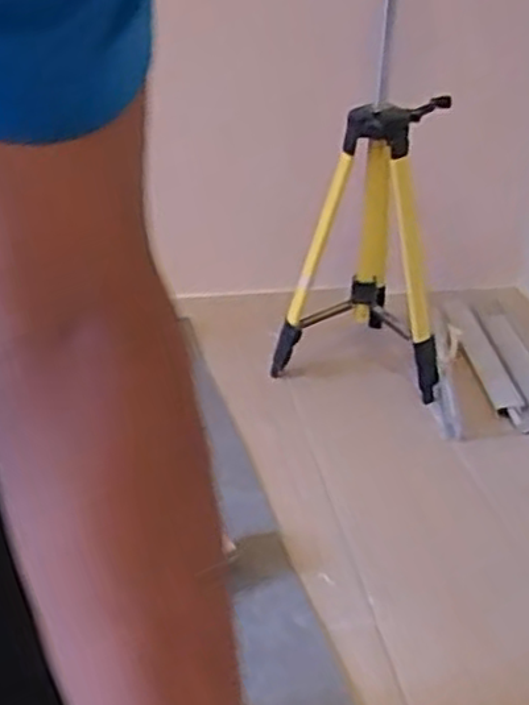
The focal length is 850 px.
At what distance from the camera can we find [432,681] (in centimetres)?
86.9

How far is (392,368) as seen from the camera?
1383 millimetres

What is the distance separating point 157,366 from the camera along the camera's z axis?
0.324 metres

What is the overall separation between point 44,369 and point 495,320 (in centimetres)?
124.5

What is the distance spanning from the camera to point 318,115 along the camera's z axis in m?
1.263

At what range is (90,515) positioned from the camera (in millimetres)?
311

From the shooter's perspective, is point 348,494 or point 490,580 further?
point 348,494

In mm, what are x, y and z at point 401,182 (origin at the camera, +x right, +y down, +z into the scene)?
(188, -235, 1188)

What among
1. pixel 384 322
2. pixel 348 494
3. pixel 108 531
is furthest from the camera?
pixel 384 322

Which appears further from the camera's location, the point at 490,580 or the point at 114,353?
the point at 490,580

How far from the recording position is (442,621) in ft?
3.104

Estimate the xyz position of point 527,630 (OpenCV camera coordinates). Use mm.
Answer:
(282, 301, 943)

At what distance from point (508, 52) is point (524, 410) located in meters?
0.595

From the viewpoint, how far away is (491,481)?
3.698 feet

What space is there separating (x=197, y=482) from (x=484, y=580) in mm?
767

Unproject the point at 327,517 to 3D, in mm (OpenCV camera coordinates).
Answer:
(79, 207, 1078)

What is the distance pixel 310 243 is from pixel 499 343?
0.375 metres

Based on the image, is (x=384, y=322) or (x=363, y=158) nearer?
(x=363, y=158)

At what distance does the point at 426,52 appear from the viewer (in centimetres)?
150.5

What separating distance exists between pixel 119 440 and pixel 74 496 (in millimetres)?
27

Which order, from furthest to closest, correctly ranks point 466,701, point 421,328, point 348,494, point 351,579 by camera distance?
point 421,328, point 348,494, point 351,579, point 466,701

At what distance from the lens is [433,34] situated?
4.912ft

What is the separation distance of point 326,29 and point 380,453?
2.098 ft
